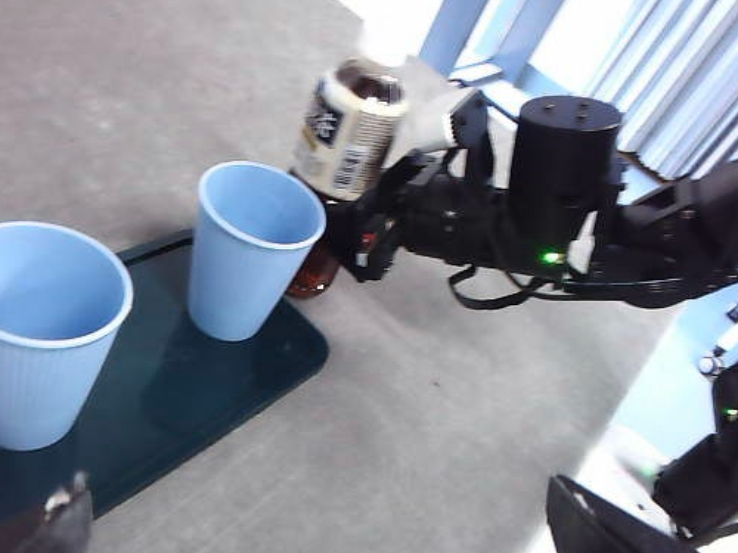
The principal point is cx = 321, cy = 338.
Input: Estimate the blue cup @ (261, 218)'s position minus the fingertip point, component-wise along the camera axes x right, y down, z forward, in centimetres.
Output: (-4.3, -11.6, 35.7)
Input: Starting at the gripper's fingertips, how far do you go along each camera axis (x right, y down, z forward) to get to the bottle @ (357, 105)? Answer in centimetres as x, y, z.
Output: (2.2, -17.8, 30.4)
